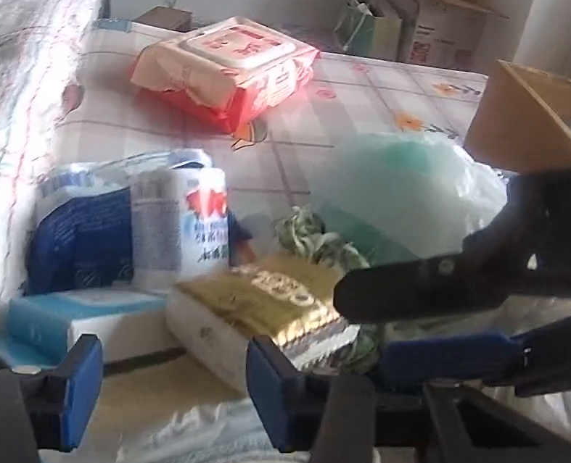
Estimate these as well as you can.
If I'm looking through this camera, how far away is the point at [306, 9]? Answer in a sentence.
In this image, the depth of the point at [306, 9] is roughly 202.6 cm.
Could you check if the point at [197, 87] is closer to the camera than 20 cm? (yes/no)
no
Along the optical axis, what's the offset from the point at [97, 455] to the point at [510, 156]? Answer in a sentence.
The point at [510, 156] sits deeper in the scene than the point at [97, 455], by 27.5 cm.
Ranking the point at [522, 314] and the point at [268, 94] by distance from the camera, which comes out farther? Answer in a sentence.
Between the point at [522, 314] and the point at [268, 94], the one lying at greater depth is the point at [268, 94].
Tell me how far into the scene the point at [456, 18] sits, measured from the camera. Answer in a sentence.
The distance from the camera to the point at [456, 18] is 175.9 cm.
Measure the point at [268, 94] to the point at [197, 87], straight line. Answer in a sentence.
From the point at [268, 94] to the point at [197, 87] it is 7.3 cm.
